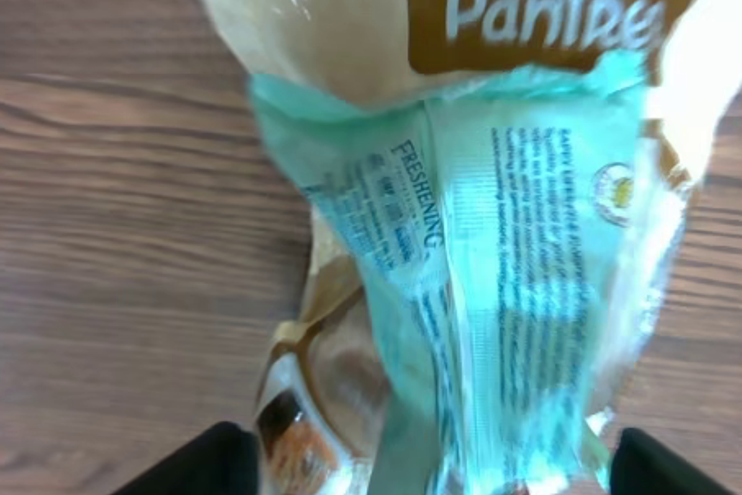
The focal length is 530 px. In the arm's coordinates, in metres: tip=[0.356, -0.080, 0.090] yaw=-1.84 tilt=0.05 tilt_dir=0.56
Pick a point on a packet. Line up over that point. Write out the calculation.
Packet: at (492, 102)
Going straight down, the gripper lands at: (434, 248)
Gap right in the image ≈ 0.012 m
Gap up in the image ≈ 0.056 m
Image right, in the arm's axes = (cos(yaw), sin(yaw)) = (cos(-1.84), sin(-1.84)) = (-0.266, -0.964)
Image up, in the arm's axes = (-sin(yaw), cos(yaw)) = (0.964, -0.266)
Move = gap right · image right + gap up · image up = 0.012 · (-0.266, -0.964) + 0.056 · (0.964, -0.266) = (0.051, -0.026) m
New position = tip + move = (0.356, -0.080) + (0.051, -0.026) = (0.407, -0.106) m
Length of the move = √(0.051² + (-0.026)²) = 0.057 m
Already lined up (within 0.02 m)? 0.057 ≥ 0.02, so no
